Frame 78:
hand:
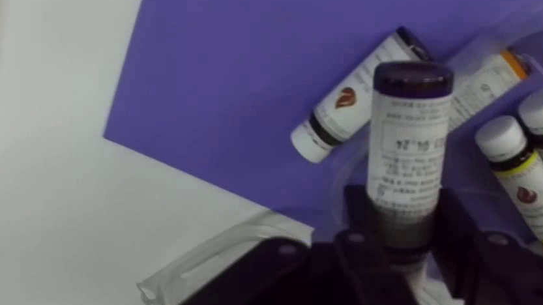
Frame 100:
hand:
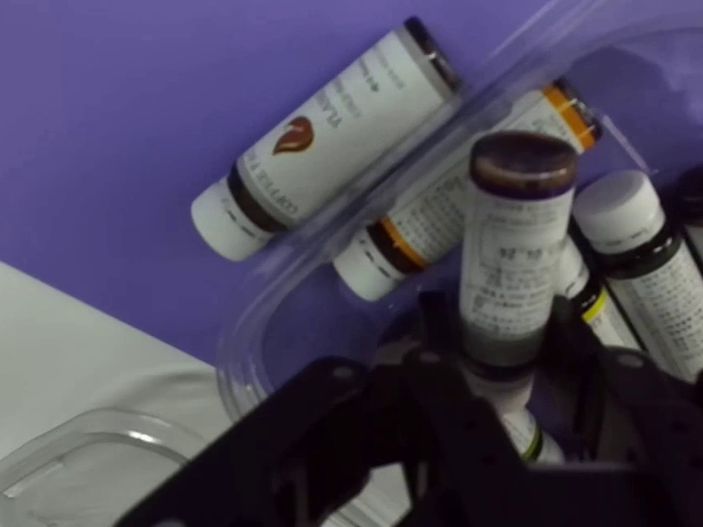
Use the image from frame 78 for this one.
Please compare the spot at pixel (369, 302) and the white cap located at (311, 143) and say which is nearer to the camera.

The spot at pixel (369, 302) is nearer the lens.

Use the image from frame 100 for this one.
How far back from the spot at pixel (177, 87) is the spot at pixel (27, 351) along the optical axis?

Around 4.5 cm deeper.

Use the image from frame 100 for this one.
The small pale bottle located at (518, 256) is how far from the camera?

It's 13.3 cm away.

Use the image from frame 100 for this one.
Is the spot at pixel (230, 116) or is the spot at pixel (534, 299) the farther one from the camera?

The spot at pixel (230, 116) is deeper.

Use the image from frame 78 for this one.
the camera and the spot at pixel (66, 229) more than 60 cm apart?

No

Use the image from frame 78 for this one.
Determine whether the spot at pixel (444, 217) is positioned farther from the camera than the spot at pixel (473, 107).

No

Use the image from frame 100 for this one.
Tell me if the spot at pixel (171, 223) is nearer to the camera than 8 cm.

No

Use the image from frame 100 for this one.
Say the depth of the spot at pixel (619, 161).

About 16.8 cm from the camera.

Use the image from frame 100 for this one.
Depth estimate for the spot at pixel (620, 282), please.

The camera is 16.6 cm from the spot at pixel (620, 282).

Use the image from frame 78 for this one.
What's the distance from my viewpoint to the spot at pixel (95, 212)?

Maybe 31.2 cm.

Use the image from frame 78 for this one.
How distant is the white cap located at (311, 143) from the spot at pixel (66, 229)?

Around 17.9 cm, point to point.

